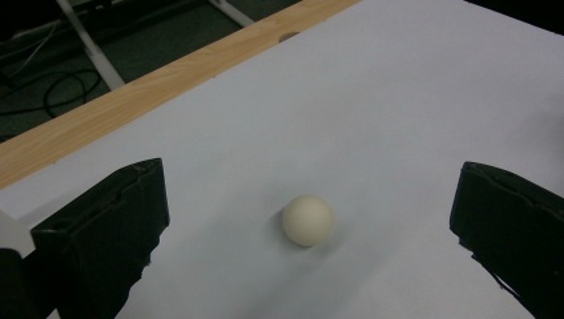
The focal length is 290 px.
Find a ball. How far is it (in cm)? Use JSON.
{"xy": [306, 221], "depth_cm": 21.4}
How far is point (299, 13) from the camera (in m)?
0.483
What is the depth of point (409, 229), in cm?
24.3
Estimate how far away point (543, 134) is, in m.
0.297
